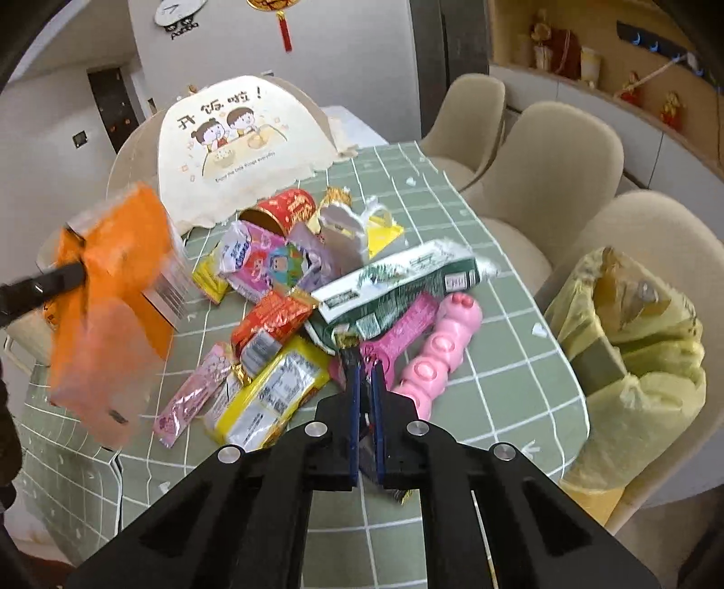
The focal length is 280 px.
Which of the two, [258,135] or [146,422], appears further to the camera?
[258,135]

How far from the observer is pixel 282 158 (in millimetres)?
443

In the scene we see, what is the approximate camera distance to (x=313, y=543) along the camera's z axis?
136 millimetres

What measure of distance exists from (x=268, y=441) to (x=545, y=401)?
214mm

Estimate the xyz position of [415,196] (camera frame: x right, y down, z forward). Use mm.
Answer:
(75, -152, 370)

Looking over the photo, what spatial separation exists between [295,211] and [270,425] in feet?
0.73

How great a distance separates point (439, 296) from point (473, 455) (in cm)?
15.5

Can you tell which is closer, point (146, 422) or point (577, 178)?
point (146, 422)

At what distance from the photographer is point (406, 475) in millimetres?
64

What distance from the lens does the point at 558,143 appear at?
1.737 feet

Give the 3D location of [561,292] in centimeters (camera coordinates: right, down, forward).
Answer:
(20.0, -1.2, 22.9)

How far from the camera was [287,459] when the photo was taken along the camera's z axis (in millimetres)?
65

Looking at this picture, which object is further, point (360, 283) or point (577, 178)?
point (577, 178)

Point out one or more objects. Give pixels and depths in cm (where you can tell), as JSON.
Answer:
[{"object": "yellow foil packet", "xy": [272, 394], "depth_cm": 19.6}, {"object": "mesh food cover", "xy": [245, 145]}, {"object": "red paper tube", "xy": [285, 211], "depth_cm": 28.6}, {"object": "pink moulded tray", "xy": [437, 351], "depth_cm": 19.4}, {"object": "yellow-green bag", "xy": [634, 363]}, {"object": "green-and-white pack", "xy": [398, 286], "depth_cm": 21.0}]

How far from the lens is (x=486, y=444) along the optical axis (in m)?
0.17

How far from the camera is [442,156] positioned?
1.19 metres

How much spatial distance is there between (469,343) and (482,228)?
165 mm

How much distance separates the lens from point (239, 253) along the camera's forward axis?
10.20 inches
